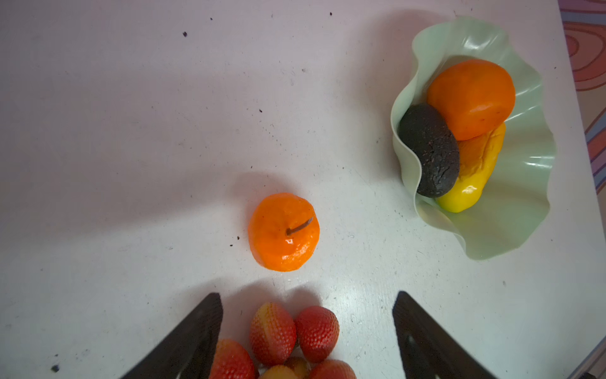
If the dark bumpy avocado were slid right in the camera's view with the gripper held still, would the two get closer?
no
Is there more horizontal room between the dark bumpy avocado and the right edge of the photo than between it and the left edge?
no
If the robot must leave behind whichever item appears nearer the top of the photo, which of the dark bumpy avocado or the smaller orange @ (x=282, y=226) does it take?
the smaller orange
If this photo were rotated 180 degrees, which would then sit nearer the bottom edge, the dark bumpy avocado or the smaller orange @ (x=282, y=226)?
the dark bumpy avocado
